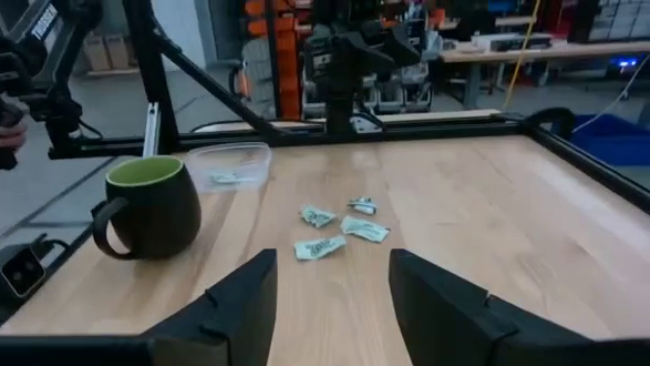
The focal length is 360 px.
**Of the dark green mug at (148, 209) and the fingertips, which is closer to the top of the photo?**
the dark green mug at (148, 209)

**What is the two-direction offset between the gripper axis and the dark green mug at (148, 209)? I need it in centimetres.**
left by 17.1 and down by 8.8

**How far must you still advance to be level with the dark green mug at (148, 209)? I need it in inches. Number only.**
10.3

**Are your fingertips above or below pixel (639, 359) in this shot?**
above

